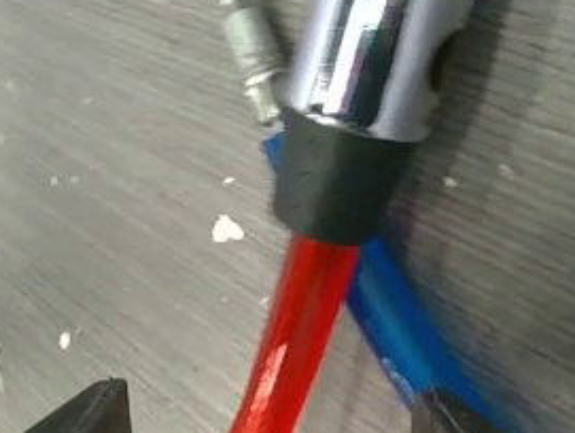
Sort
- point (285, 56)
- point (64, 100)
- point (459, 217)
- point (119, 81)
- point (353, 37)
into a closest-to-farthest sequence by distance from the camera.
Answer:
point (353, 37)
point (459, 217)
point (285, 56)
point (119, 81)
point (64, 100)

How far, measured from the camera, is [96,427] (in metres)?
0.12

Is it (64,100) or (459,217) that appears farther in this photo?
(64,100)

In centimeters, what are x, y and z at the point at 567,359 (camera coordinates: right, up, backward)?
(4.8, -2.5, -14.2)

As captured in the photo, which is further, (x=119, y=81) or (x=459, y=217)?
(x=119, y=81)

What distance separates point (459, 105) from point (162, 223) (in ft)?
0.33

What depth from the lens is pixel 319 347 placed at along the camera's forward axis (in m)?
0.16

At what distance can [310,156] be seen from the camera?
0.14 metres

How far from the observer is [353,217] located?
14.0 cm

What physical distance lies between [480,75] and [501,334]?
0.151 feet

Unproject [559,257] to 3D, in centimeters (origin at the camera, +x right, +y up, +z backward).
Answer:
(4.5, -0.7, -14.0)

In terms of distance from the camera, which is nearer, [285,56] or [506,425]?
[506,425]

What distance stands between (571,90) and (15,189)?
0.20 meters

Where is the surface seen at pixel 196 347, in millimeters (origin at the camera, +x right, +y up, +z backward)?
(-25, -36, -225)

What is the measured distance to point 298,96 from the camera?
13.5cm

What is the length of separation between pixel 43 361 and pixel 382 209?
196 mm

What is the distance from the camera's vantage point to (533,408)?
149mm

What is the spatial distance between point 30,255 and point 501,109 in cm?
19.3

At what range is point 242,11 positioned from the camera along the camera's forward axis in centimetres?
17.8

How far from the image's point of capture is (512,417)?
0.15 m

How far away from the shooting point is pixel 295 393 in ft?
0.52

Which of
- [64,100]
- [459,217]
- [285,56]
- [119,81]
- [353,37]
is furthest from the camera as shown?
[64,100]

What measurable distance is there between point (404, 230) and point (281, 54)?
0.04 metres
